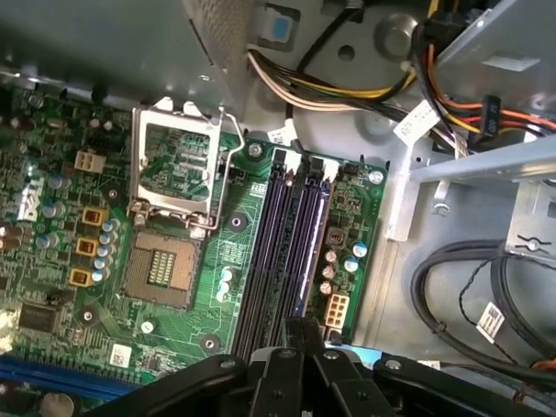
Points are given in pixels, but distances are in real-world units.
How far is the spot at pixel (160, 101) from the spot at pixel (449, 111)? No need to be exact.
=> 15cm
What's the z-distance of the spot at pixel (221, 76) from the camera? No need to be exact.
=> 15cm
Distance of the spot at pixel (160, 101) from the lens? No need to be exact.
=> 19cm
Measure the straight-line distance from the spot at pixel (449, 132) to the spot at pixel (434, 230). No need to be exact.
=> 6cm
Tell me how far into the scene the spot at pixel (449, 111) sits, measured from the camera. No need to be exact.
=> 19cm
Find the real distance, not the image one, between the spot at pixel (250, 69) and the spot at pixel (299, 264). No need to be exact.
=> 12cm
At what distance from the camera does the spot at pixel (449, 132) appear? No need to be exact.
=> 20cm
